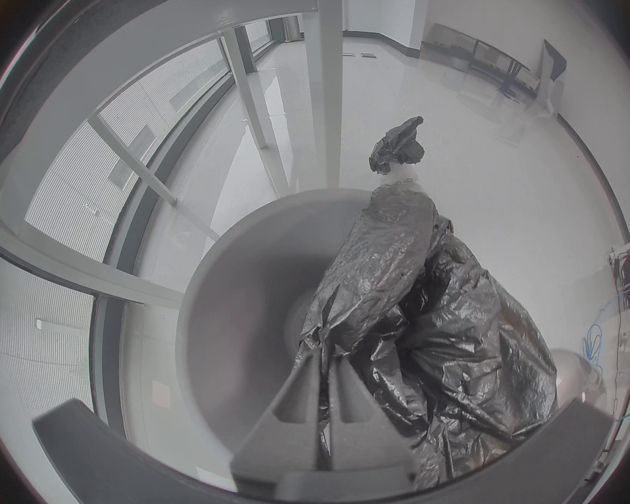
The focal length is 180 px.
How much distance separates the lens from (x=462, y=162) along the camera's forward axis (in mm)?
439

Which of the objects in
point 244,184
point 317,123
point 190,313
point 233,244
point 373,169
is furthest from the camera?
point 244,184

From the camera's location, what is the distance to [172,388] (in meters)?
0.284

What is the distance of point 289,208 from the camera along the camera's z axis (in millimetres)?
148

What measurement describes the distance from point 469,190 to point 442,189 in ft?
0.308

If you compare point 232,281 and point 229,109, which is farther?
point 229,109

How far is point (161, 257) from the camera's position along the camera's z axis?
40.6 cm

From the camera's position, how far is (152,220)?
1.498ft

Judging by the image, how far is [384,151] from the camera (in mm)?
323

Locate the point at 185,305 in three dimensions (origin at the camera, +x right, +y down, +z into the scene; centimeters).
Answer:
(-9.4, 3.8, 11.2)

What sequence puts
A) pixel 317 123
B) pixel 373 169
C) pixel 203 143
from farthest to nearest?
1. pixel 203 143
2. pixel 373 169
3. pixel 317 123

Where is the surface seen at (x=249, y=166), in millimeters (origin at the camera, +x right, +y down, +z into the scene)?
(-197, -259, 505)

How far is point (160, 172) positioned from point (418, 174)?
81.9 centimetres

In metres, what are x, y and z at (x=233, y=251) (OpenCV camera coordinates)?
(-0.068, -0.001, 0.144)

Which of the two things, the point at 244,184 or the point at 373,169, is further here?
the point at 244,184

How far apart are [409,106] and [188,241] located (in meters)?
0.933

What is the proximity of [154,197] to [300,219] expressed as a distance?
24.75 inches

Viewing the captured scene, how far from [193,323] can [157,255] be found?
45.8 cm

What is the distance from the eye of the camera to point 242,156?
1.733 feet

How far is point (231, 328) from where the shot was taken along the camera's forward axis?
15.3 centimetres

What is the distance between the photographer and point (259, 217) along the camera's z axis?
145mm

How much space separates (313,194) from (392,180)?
368 millimetres

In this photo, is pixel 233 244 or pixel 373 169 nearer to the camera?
pixel 233 244
